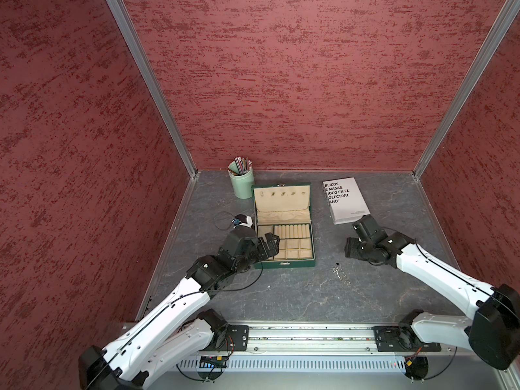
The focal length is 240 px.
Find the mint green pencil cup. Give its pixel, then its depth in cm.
(243, 184), 103.5 cm
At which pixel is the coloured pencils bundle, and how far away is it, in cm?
(243, 165), 106.1 cm
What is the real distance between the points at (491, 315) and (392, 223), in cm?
65.6
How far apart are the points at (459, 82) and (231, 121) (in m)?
0.933
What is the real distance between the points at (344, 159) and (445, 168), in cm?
45.4
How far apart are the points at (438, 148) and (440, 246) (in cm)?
45.8
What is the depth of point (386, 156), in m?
1.202
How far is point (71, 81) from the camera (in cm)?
58.6
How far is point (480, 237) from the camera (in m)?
0.854
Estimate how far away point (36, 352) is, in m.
0.511
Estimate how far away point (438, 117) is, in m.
1.027
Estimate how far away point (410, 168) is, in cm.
126.4
